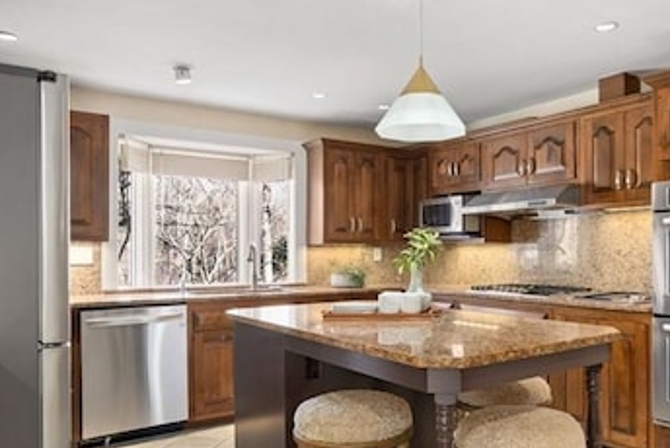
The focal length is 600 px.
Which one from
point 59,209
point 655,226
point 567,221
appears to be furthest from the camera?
point 567,221

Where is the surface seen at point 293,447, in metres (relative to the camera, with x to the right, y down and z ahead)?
(-0.17, 0.95, 2.57)

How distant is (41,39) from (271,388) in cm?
241

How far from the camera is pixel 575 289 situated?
14.3 ft

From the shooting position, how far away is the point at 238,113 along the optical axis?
5375mm

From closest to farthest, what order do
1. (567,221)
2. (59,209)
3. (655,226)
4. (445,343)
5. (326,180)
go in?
1. (445,343)
2. (59,209)
3. (655,226)
4. (567,221)
5. (326,180)

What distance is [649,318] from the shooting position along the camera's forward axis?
10.4 feet

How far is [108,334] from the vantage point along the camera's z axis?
13.6ft

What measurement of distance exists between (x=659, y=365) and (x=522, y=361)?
1.72 metres

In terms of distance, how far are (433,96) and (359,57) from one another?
4.56ft

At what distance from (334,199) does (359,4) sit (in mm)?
2534

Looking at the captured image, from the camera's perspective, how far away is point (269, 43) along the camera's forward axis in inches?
143

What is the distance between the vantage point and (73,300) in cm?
420

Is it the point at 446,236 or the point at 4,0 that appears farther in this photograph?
the point at 446,236

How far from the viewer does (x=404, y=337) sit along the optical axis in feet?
6.84

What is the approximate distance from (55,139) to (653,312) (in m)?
2.97

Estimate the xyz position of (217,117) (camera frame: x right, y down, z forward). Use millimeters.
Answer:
(-942, -867, 5281)

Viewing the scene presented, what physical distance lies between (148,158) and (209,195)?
22.2 inches

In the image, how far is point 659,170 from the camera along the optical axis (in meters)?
3.17

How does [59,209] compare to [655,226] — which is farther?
[655,226]

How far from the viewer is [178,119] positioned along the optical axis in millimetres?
5120

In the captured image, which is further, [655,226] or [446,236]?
[446,236]

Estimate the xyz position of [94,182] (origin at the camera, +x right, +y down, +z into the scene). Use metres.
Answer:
(-1.67, -0.28, 4.62)
